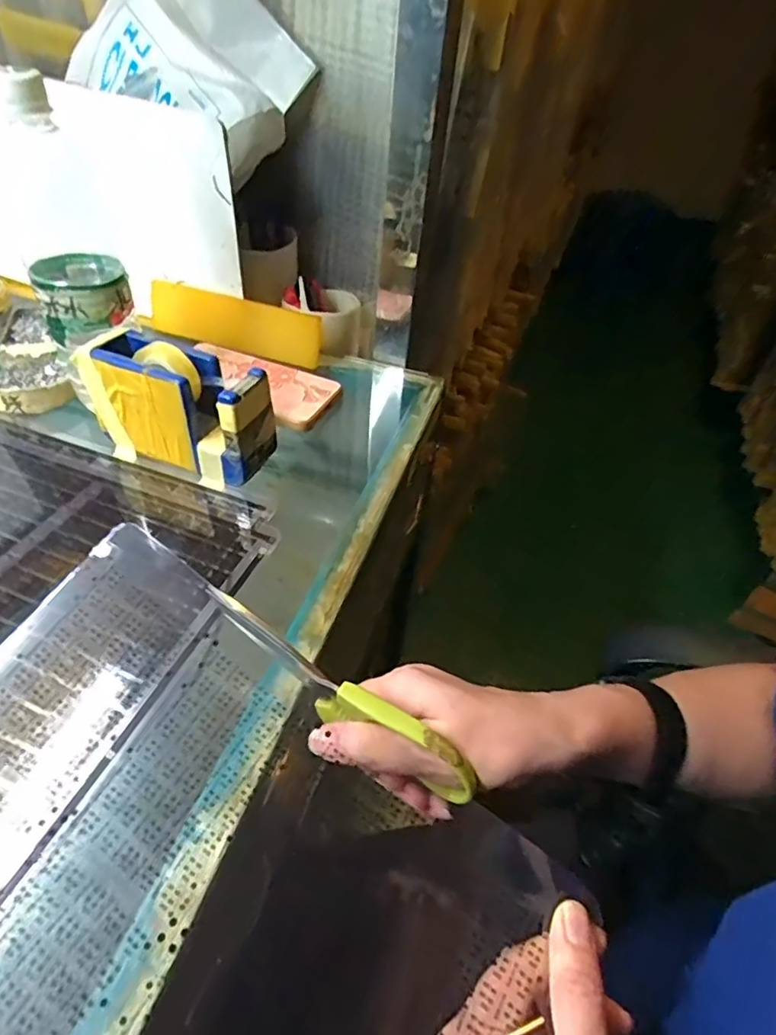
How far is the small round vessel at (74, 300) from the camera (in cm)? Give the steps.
Endpoints: (45, 257), (77, 346)
Physical span ≈ 7.3 cm
Span in pixels = √((77 − 45)² + (346 − 257)²) = 95 px
Focal length ≈ 540 px
Distance from the camera = focal length × physical span ÷ span in pixels = 540 × 7.3 ÷ 95 = 41.5 cm
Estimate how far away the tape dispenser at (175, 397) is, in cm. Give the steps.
Endpoints: (75, 368), (276, 428)
Physical span ≈ 15.6 cm
Span in pixels = √((276 − 75)² + (428 − 368)²) = 210 px
Distance from the camera = focal length × physical span ÷ span in pixels = 540 × 15.6 ÷ 210 = 40.1 cm
